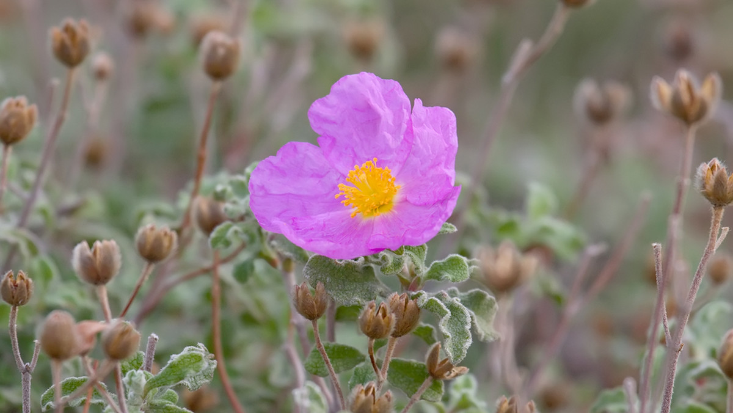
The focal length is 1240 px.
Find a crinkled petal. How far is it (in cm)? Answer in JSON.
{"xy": [429, 156], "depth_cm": 26.0}
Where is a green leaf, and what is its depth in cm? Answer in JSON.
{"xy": [344, 280], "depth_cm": 24.5}
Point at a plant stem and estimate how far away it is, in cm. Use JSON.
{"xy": [200, 157], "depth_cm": 29.3}
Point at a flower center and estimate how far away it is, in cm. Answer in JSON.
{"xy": [369, 189], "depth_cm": 27.0}
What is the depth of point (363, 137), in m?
0.267
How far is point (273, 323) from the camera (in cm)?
31.5
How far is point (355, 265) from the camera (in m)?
0.247
